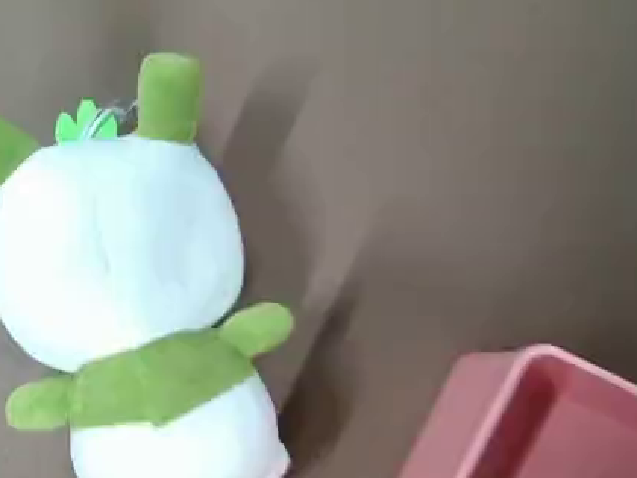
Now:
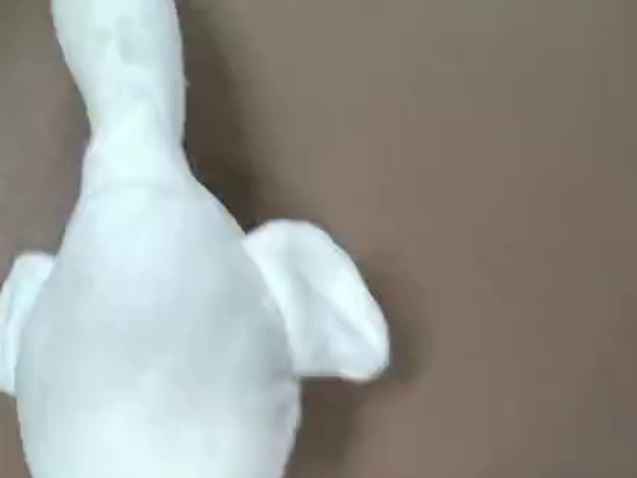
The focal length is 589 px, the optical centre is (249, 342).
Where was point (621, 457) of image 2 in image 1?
out of view
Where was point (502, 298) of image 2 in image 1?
[39, 476]
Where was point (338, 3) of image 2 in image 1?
out of view
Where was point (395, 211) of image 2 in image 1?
out of view
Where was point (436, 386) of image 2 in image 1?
out of view
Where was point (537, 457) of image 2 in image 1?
out of view
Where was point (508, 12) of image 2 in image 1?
out of view
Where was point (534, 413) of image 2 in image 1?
out of view
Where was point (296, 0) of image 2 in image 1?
out of view
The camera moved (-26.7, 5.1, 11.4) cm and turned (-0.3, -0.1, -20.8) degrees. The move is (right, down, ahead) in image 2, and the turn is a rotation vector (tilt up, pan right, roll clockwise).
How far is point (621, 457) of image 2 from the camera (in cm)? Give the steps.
In image 1: out of view, so can't triangulate
Estimated depth ≈ 25.8 cm
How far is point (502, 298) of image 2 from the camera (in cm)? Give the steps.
In image 1: (39, 476)
Lens distortion: small
Corrected for the turn = (39, 476) rotated by (0.3, 0.1, 20.8) degrees = (7, 390)
Parallax in x = 7 − 502 = -495 px
Pixels from centre = 7 − 249 = -242 px
Depth = (focal length × move right − pixels from centre × move ahead) / parallax = (589 × (-26.7) − (-242) × 11.4) / (-495) = (-15726.3 − (-2758.8)) / (-495) = -12967.5 / (-495) = 26.2 cm
